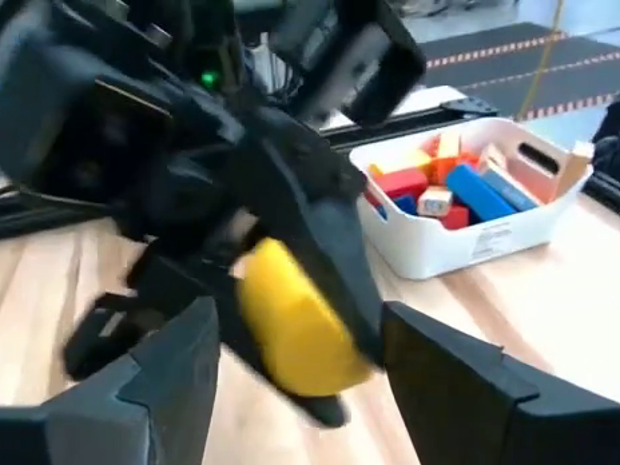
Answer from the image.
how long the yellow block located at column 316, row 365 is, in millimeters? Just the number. 47
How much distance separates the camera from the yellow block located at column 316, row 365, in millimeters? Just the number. 112
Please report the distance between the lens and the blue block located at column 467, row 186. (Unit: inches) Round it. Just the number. 16
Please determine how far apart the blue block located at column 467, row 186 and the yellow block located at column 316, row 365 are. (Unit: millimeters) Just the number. 361
